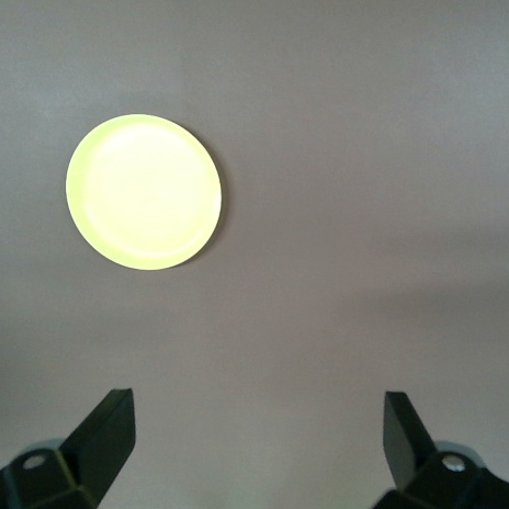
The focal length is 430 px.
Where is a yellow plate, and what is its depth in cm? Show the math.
Pixel: (142, 182)
Edge pixels: (72, 156), (214, 227)
Span in pixels = √((214 − 72)² + (227 − 156)²) = 159 px
True span ≈ 18.8 cm
Depth = focal length × true span / span in pixels = 430 × 18.8 / 159 = 50.8 cm
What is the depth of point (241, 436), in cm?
59.2
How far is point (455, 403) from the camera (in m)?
0.58
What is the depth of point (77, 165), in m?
0.51
